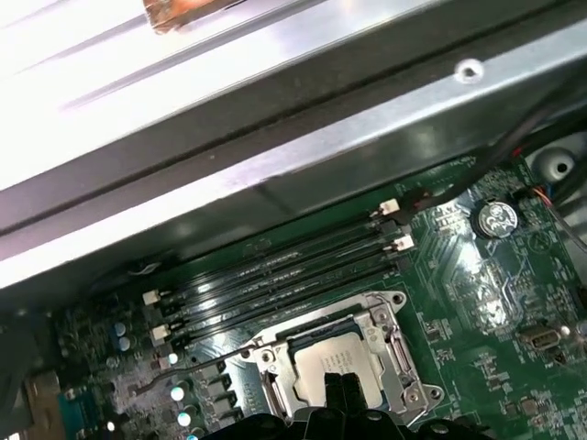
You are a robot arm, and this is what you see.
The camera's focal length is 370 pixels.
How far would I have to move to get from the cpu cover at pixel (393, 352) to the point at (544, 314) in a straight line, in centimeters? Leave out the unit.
8.5
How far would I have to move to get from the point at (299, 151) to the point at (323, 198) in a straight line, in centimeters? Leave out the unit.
12.6
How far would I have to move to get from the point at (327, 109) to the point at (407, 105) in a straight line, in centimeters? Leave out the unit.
1.5
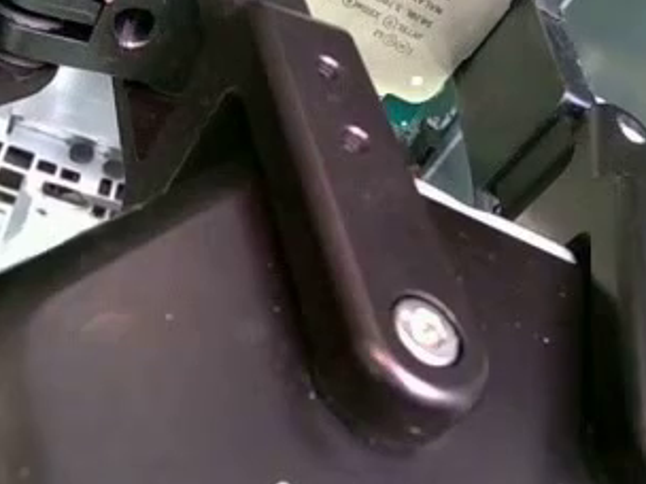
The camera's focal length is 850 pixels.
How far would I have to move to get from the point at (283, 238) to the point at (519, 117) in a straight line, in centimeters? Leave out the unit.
6.8
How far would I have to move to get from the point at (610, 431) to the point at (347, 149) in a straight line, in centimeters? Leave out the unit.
3.2
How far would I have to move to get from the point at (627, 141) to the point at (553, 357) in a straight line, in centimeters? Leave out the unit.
4.4
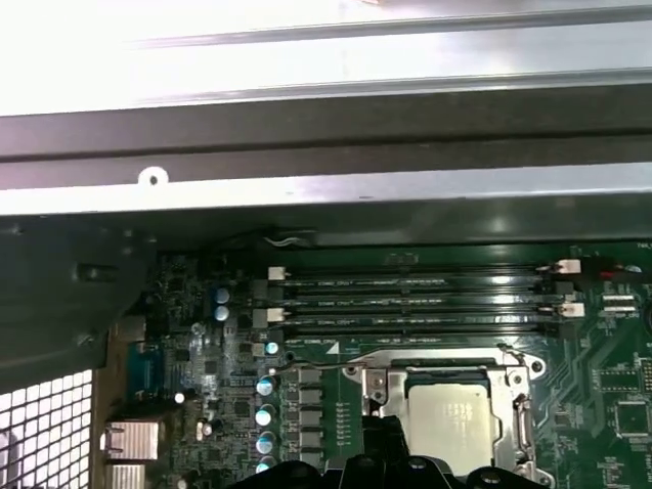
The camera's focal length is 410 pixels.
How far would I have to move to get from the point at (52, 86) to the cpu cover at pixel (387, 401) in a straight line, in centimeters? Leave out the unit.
28.9
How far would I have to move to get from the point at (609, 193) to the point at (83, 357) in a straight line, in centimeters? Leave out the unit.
19.7
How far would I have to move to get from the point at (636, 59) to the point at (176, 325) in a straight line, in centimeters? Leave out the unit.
31.3
